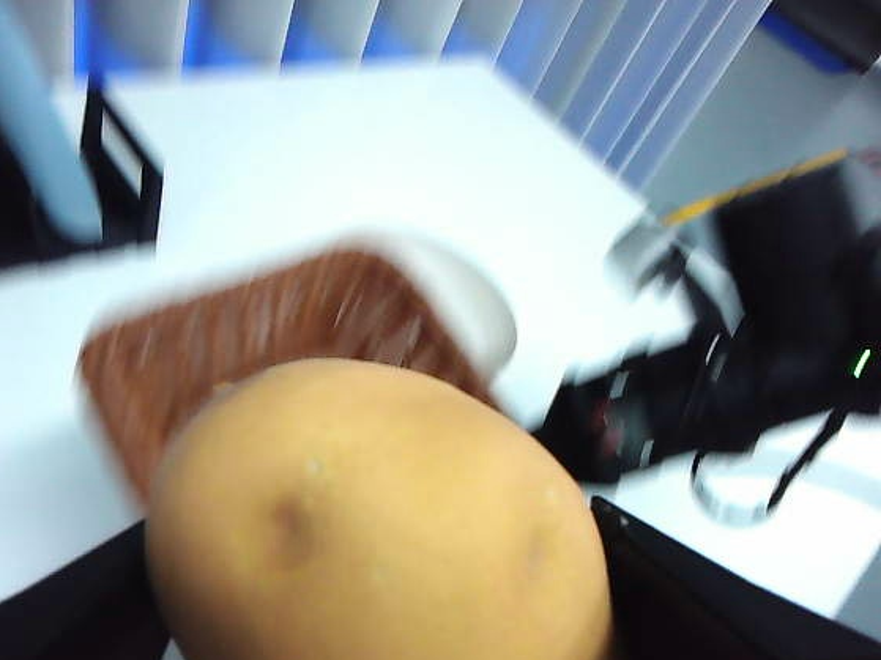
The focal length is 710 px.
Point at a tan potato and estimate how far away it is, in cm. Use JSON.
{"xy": [379, 563], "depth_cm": 8.2}
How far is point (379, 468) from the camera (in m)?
0.088
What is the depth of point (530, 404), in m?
0.661
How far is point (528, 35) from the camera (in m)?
1.186
